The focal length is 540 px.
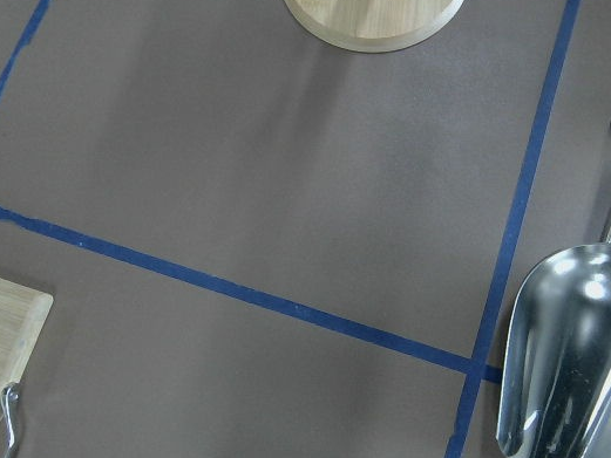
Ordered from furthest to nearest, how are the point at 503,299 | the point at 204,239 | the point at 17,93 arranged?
the point at 17,93, the point at 204,239, the point at 503,299

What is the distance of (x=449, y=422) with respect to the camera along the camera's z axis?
0.347 meters

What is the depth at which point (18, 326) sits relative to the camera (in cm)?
37.0

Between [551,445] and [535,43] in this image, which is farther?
[535,43]

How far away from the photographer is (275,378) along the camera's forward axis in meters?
0.363

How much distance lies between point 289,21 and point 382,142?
123mm

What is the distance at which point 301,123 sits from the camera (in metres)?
0.401

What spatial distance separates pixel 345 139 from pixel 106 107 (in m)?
0.183

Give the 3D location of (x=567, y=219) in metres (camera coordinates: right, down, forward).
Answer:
(0.182, -0.007, 0.369)

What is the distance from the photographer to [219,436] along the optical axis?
358 mm

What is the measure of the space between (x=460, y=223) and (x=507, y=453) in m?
0.151

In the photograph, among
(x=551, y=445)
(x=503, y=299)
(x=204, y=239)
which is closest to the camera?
(x=551, y=445)

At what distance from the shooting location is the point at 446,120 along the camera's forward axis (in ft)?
1.288

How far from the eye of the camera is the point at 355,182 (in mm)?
388

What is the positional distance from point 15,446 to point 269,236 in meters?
0.216

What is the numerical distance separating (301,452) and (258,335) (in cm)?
8.0

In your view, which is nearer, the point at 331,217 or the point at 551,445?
the point at 551,445

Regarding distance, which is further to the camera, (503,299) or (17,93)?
(17,93)

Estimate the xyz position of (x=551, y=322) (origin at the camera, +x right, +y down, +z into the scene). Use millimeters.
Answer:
(152, 58, 329)

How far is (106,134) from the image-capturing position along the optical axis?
0.412m

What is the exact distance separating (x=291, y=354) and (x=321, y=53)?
225 millimetres

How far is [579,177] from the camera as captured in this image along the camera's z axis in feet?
1.230

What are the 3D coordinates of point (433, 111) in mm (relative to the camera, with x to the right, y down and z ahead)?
(94, -86, 395)
